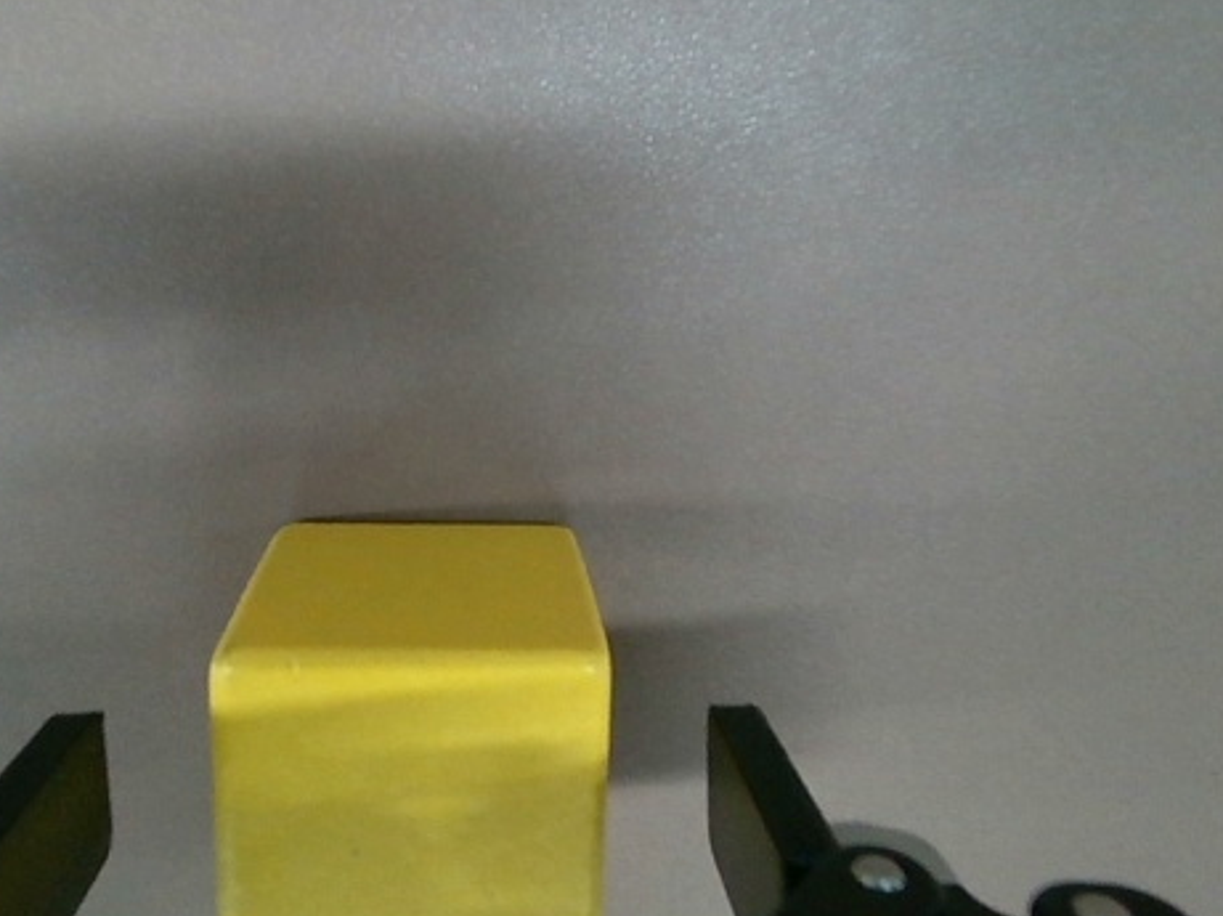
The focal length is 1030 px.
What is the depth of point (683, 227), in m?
0.16
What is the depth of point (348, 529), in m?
0.17
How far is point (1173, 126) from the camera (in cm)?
15.7
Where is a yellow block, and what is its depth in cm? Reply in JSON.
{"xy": [407, 670], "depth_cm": 12.6}
